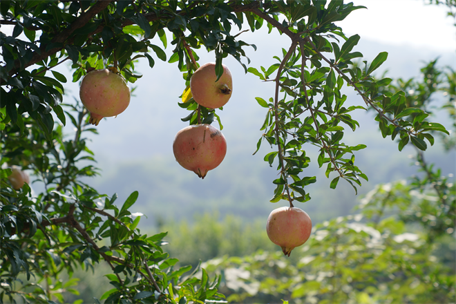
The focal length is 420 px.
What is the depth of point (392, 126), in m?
0.77
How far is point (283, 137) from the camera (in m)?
0.82
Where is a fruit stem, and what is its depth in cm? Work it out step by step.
Location: (190, 53)
Edges: (183, 39), (197, 68)
Apparent size = √((197 - 183)² + (68 - 39)²) = 32 px
Real size ≈ 5.8 cm
Depth = focal length × real size / apparent size = 420 × 5.8 / 32 = 76.1 cm
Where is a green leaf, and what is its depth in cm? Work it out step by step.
Location: (408, 112)
Edges: (396, 116), (422, 110)
Apparent size = √((422 - 396)² + (116 - 110)²) = 27 px
Real size ≈ 4.8 cm
Depth = focal length × real size / apparent size = 420 × 4.8 / 27 = 74.7 cm
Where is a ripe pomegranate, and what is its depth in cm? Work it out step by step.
Location: (103, 94)
Edges: (101, 70), (106, 116)
Apparent size = √((106 - 101)² + (116 - 70)²) = 46 px
Real size ≈ 7.7 cm
Depth = focal length × real size / apparent size = 420 × 7.7 / 46 = 70.3 cm
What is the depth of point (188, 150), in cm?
72.5
